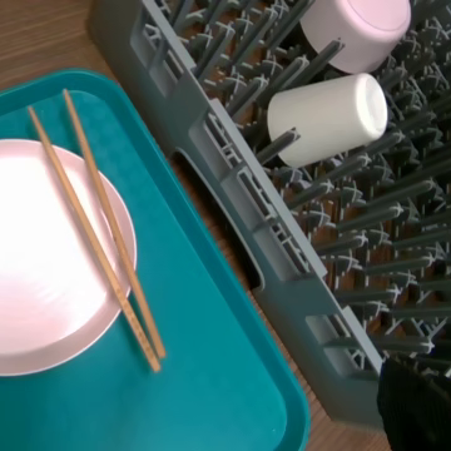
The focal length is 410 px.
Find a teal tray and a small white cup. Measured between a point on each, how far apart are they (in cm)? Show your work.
Teal tray: pixel (223, 402), depth ~ 36.3 cm
Small white cup: pixel (337, 110), depth ~ 33.6 cm
Offset in the image plane ~ 26.9 cm
Depth offset = 36.3 - 33.6 = 2.7 cm
Distance = sqrt(offset in the image plane**2 + depth offset**2) = sqrt(26.9**2 + 2.7**2) = 27.0 cm
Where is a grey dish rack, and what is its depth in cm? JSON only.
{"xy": [412, 238], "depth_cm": 43.1}
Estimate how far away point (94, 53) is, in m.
0.403
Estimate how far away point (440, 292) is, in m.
0.451
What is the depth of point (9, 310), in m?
0.319
